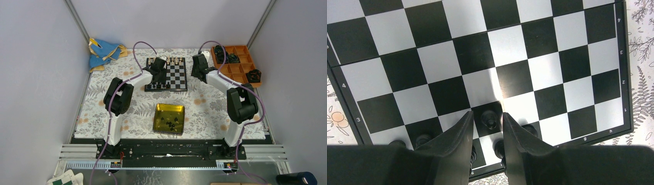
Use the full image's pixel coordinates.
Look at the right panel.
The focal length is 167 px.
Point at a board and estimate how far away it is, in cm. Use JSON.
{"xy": [442, 58], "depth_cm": 14.7}
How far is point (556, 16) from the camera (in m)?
0.15
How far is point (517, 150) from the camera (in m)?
0.07
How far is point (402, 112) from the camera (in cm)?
15.1
